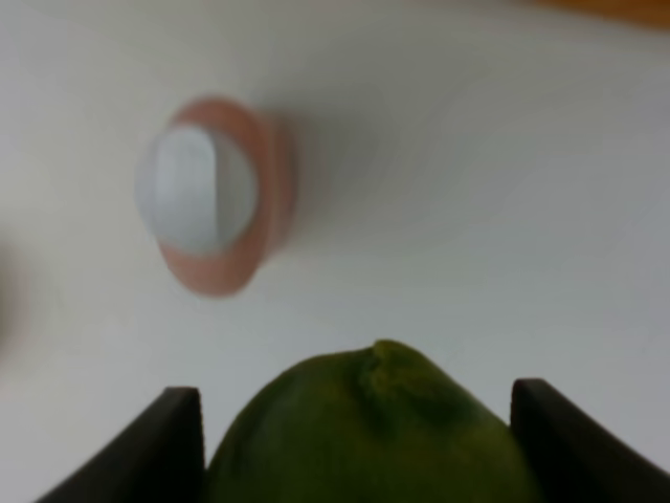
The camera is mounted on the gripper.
Prompt: Tell me the distance between the camera and the point at column 196, row 205.
Response: 147 millimeters.

Prompt: Range to the point at column 317, row 153?
Response: 252 millimeters.

Prompt: How far back from the lens is the point at column 400, row 108?
Response: 249 millimeters.

Prompt: Where along the depth axis is the point at column 374, row 235, counting from the camera?
Response: 257 millimeters.

Prompt: distance the point at column 317, row 153 and the point at column 124, row 205
Response: 80 millimeters.

Prompt: Depth to the point at column 424, row 261, please.
Response: 259 millimeters.

Prompt: Report the depth value at the point at column 124, row 205.
Response: 254 millimeters.

